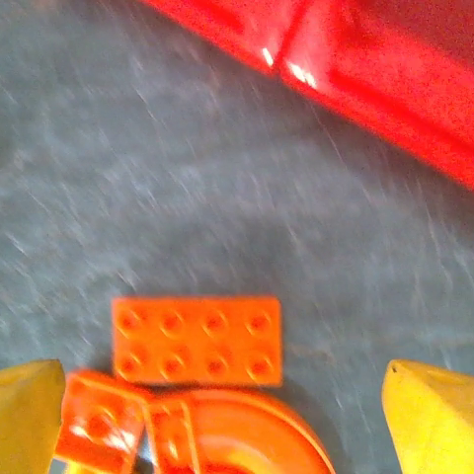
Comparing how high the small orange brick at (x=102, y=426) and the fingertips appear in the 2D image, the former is lower.
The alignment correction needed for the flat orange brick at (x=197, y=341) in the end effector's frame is 1.0 centimetres to the left and 2.5 centimetres down.
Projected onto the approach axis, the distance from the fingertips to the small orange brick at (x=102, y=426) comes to 2.9 centimetres.
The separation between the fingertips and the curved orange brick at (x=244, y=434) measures 5.9 centimetres.
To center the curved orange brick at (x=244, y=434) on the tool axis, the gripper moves 0.7 centimetres to the right and 5.3 centimetres down.
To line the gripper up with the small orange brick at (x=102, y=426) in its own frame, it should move 4.6 centimetres to the left and 5.5 centimetres down.
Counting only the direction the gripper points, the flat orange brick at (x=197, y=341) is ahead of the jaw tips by 4.2 centimetres.
